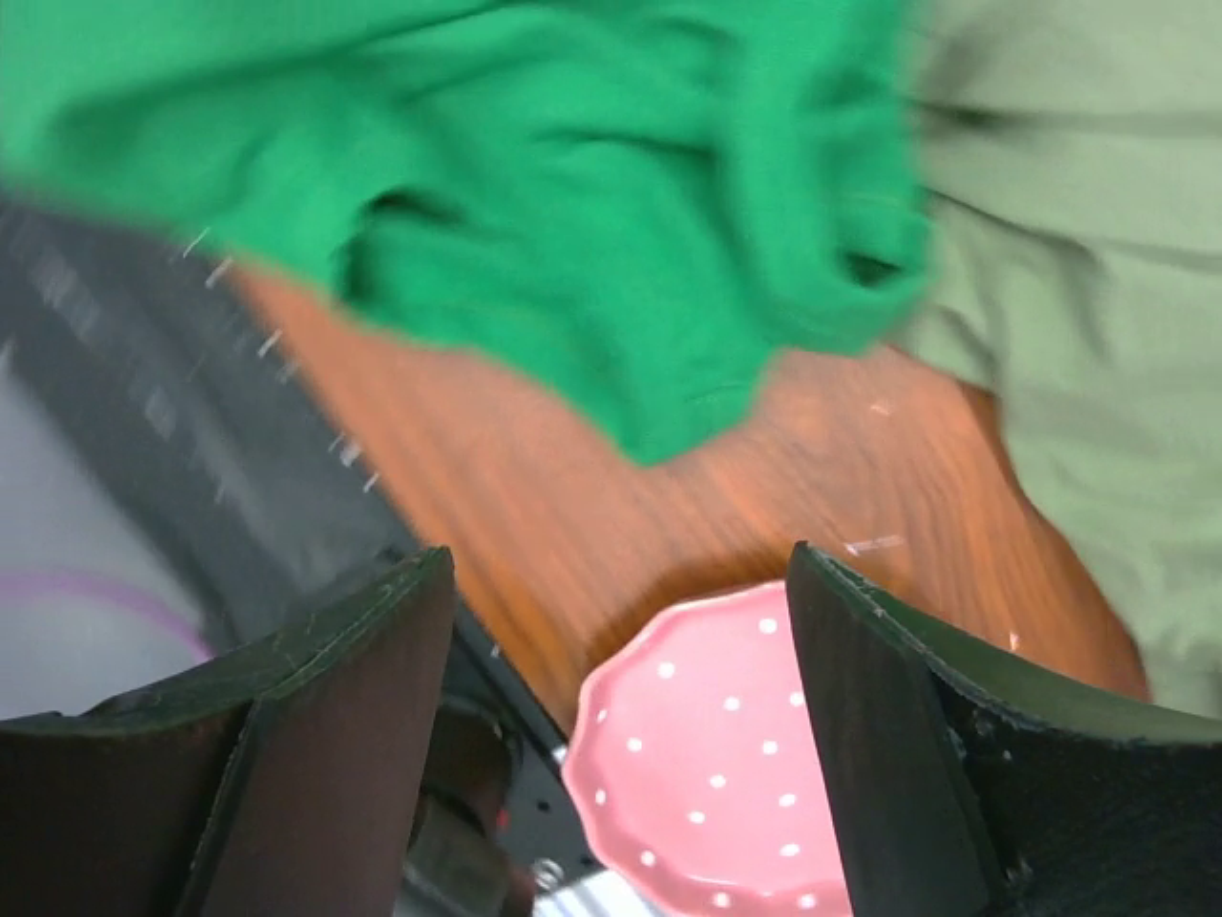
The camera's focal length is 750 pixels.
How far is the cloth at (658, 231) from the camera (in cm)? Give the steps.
True size ≈ 28.5 cm
Endpoints: (174, 231), (927, 231)
Size in pixels = 927 - 174 = 753 px
Depth = focal length × true size / size in pixels = 750 × 28.5 / 753 = 28.4 cm
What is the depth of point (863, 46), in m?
0.224
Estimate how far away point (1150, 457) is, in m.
0.271
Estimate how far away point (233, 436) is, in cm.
33.0
